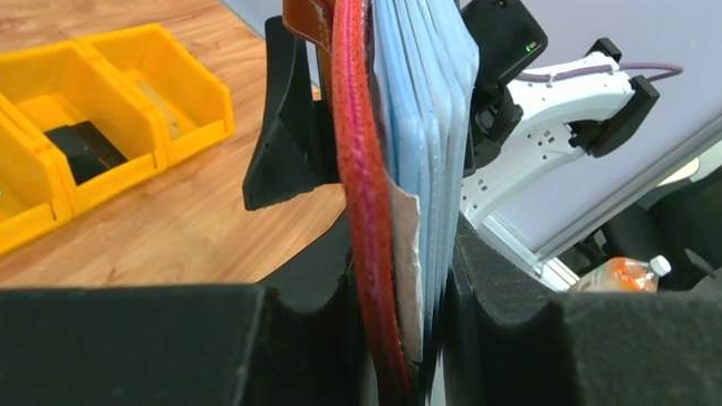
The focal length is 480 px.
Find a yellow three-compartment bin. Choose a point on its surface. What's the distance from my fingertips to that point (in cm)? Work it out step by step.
Where the fingertips would meet: at (412, 203), depth ≈ 14.9 cm
Yellow three-compartment bin: at (118, 79), depth ≈ 56.0 cm
Forward = object depth - fingertip depth = 56.0 - 14.9 = 41.1 cm
Right of the fingertips ≈ -34.6 cm
Down from the fingertips ≈ -9.3 cm
Distance = sqrt(forward^2 + right^2 + down^2) = sqrt(41.1^2 + (-34.6)^2 + (-9.3)^2) = 54.5 cm
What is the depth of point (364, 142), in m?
0.074
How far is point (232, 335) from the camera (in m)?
0.037
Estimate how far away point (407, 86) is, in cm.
7.8
